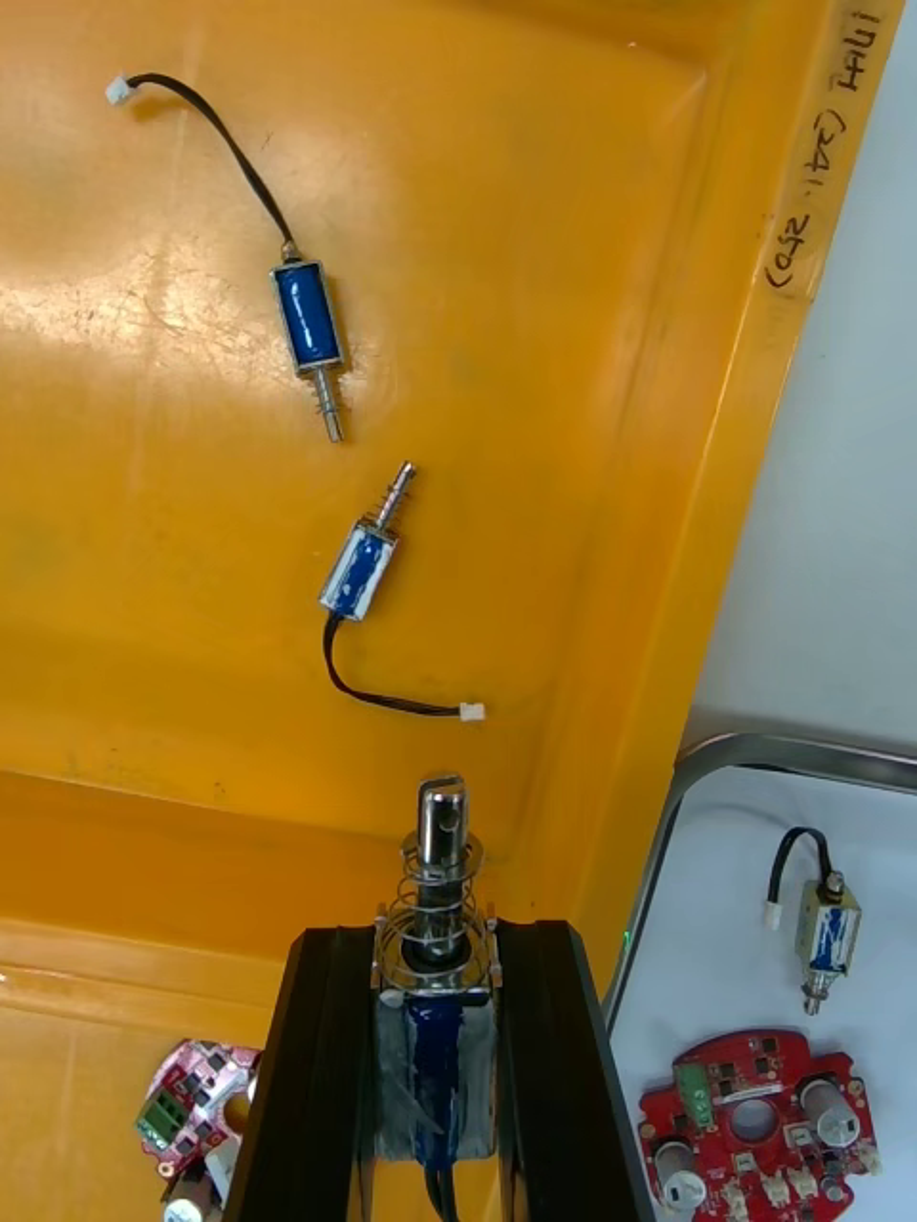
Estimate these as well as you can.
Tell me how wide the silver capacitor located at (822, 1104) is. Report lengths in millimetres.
15 mm

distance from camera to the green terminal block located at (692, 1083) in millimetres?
289 mm

